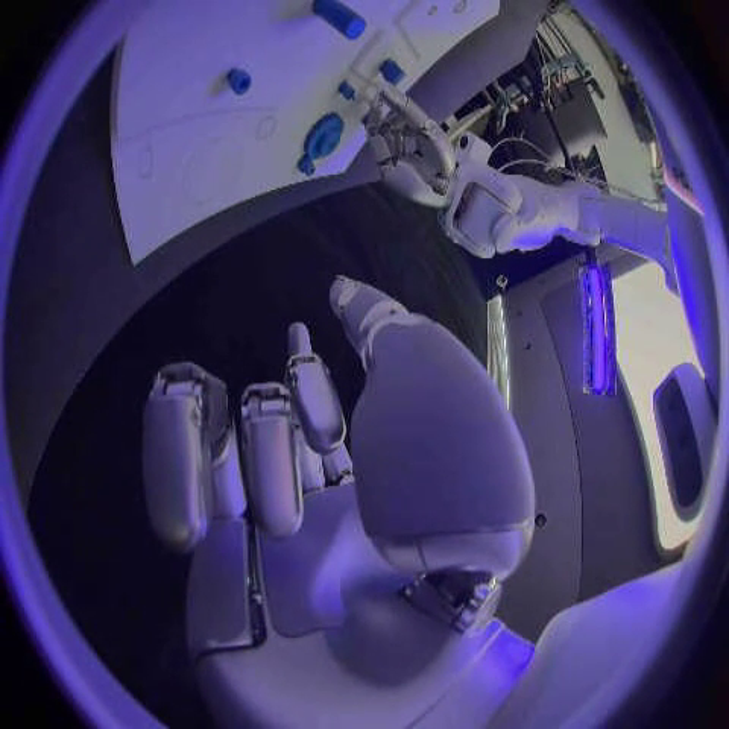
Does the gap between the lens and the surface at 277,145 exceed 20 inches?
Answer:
no
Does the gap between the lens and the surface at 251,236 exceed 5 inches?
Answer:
yes
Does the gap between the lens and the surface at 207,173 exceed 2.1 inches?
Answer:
yes
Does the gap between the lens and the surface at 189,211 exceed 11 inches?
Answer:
no
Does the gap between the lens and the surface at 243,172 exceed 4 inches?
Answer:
yes
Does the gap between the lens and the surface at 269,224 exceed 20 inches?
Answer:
no
